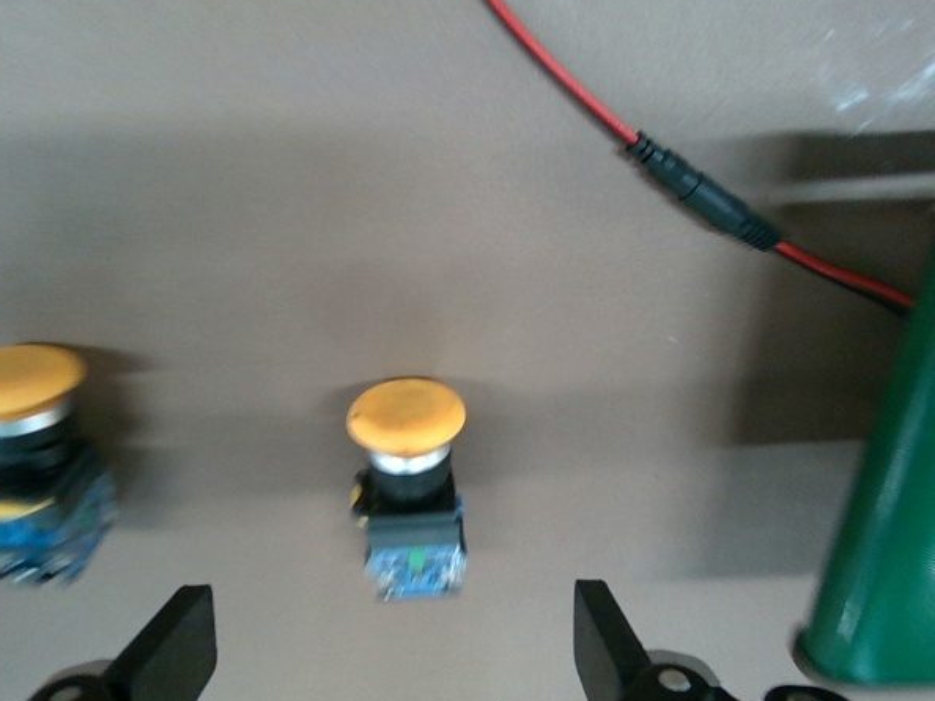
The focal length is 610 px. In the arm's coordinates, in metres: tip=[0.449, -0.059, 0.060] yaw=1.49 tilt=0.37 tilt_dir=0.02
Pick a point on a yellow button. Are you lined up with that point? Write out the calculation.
Yellow button: at (405, 416)
Where the gripper would land: (399, 488)
Gap right in the picture ≈ 0.003 m
Gap up in the picture ≈ 0.024 m
Picture right, in the arm's axes = (cos(yaw), sin(yaw)) = (cos(1.49), sin(1.49)) = (0.081, 0.997)
Picture up, in the arm's axes = (-sin(yaw), cos(yaw)) = (-0.997, 0.081)
Move = gap right × picture right + gap up × picture up = 0.003 × (0.081, 0.997) + 0.024 × (-0.997, 0.081) = (-0.024, 0.005) m
New position = tip + move = (0.449, -0.059) + (-0.024, 0.005) = (0.425, -0.054) m
Length of the move = √((-0.024)² + 0.005²) = 0.025 m
Lined up (within 0.02 m)? 0.025 ≥ 0.02, so no
